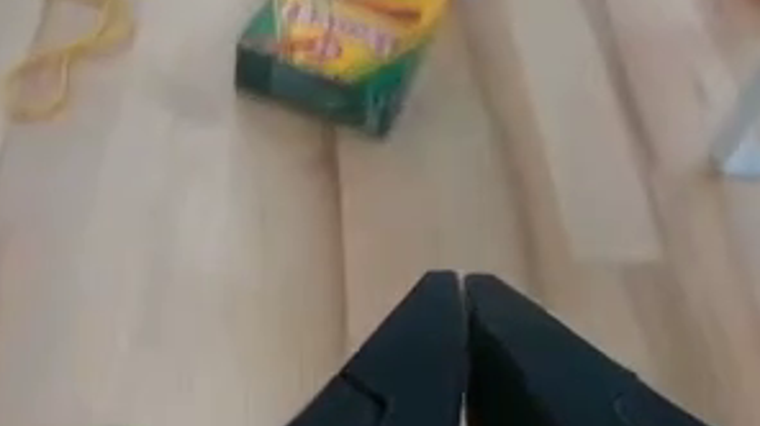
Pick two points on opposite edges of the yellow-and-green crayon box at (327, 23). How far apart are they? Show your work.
Physical size ≈ 7.7 cm
Edges: (263, 0), (422, 59)
Size in the image = √((422 - 263)² + (59 - 0)²) = 170 px
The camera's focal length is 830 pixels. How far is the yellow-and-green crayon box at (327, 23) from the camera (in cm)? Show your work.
Distance from the camera = focal length × physical size / size in the image = 830 × 7.7 / 170 = 37.6 cm
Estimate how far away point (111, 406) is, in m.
0.28
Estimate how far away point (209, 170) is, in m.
0.35
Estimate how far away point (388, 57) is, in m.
0.36
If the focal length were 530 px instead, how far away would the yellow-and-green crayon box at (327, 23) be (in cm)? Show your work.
Distance from the camera = focal length × physical size / size in the image = 530 × 7.7 / 170 = 24.0 cm
